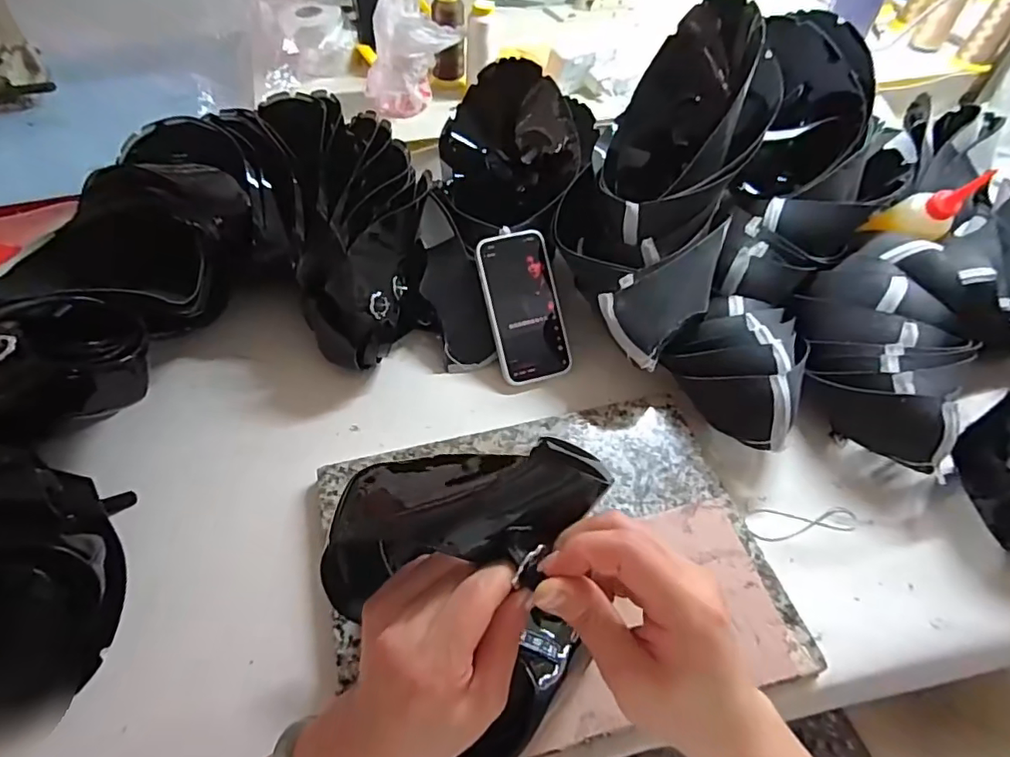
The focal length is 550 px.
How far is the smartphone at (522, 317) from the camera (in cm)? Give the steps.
Edge pixels: (504, 229), (537, 381)
Actual size parallel to the image plane ≈ 17.6 cm
Size in the image = √((537 − 504)² + (381 − 229)²) = 156 px
Distance = focal length × actual size ÷ size in the image = 550 × 17.6 ÷ 156 = 62.1 cm
